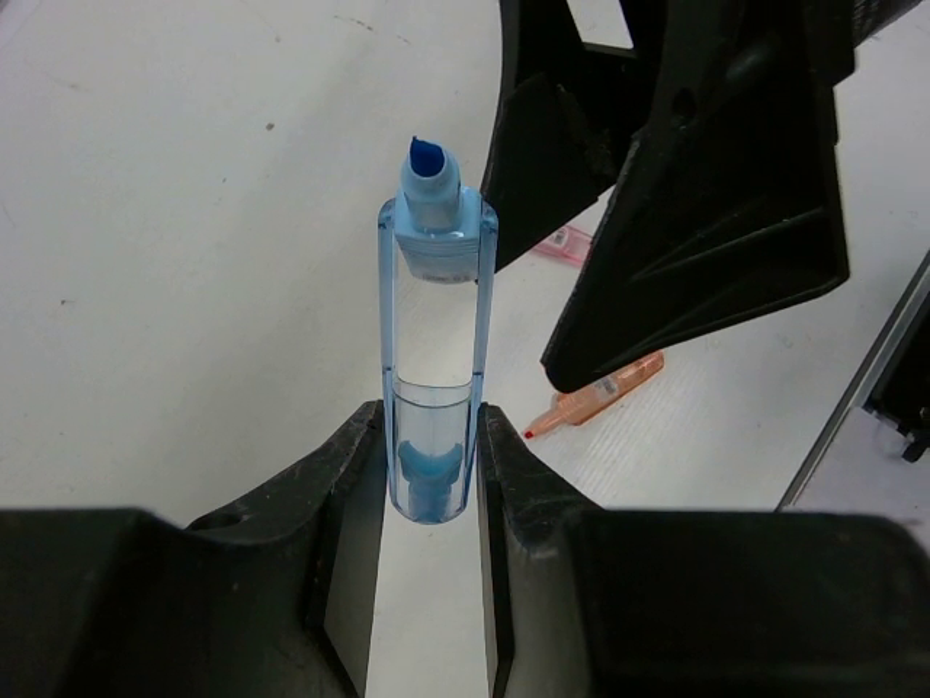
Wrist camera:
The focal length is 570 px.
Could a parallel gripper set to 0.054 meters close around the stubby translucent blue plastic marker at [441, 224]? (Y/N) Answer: Y
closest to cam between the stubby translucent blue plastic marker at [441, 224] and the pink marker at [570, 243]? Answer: The stubby translucent blue plastic marker
